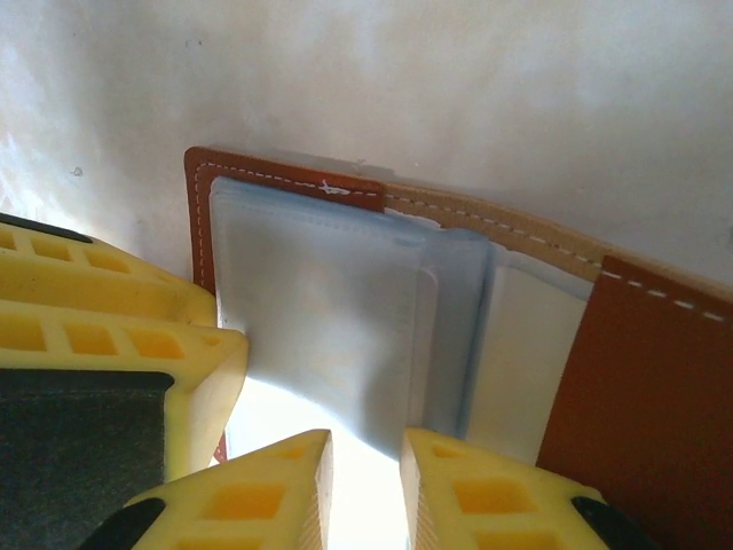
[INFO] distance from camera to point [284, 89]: 96mm
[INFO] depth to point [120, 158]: 135mm
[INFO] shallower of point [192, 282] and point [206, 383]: point [206, 383]
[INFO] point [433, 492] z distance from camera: 65mm
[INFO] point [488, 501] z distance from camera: 71mm
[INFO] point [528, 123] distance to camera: 73mm
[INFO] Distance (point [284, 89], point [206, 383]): 62mm
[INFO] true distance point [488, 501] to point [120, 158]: 134mm
